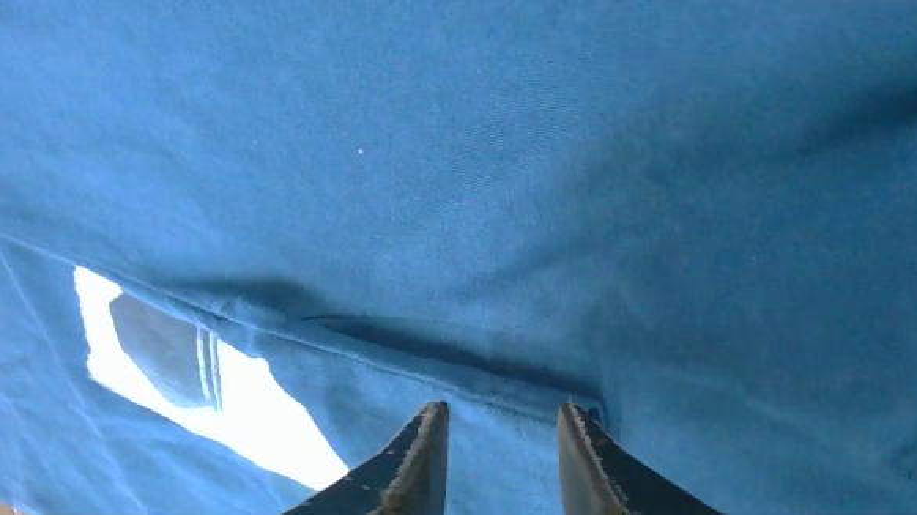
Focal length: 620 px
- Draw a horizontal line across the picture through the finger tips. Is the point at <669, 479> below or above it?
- below
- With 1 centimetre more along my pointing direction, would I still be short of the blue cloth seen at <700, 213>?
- yep
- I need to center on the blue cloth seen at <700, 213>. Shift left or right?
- right
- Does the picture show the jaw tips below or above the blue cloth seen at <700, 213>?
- below
